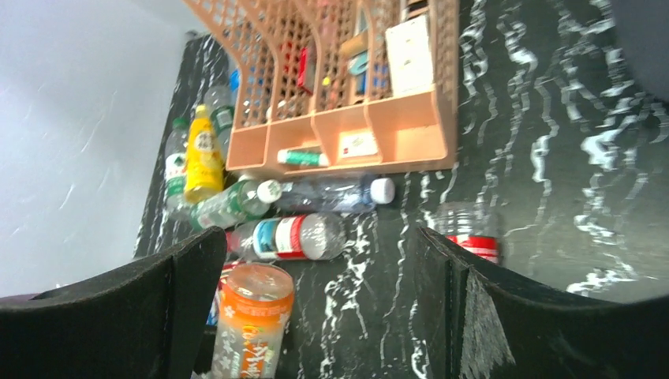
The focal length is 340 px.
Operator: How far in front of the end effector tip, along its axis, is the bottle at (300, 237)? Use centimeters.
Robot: The axial distance from the jaws to the bottle at (300, 237) is 16.5 cm.
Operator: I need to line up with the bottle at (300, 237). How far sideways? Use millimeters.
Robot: The left-right offset of the bottle at (300, 237) with respect to the end effector is 34 mm left.
